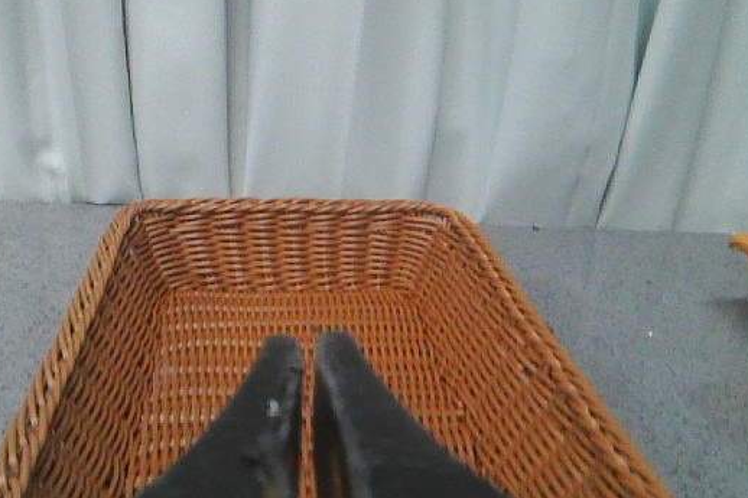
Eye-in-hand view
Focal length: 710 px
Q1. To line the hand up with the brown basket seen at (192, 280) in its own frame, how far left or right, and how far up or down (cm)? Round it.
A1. 7 cm to the left; 14 cm down

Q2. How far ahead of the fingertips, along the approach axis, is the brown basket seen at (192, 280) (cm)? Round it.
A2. 35 cm

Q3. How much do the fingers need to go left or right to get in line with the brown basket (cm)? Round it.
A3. 7 cm to the left

